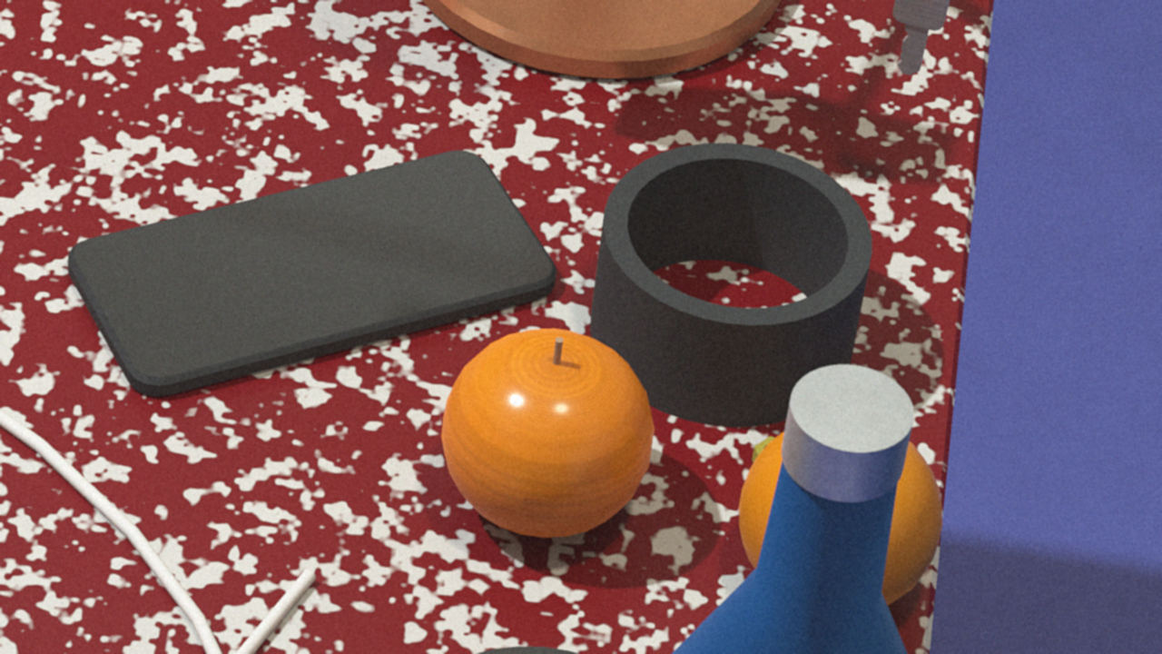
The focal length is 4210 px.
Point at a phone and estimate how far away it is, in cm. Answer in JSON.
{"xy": [309, 272], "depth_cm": 145.9}
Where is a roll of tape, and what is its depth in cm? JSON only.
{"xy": [739, 226], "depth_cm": 148.4}
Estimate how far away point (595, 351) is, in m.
1.366
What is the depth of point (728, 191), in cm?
147.3
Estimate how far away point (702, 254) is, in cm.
149.3
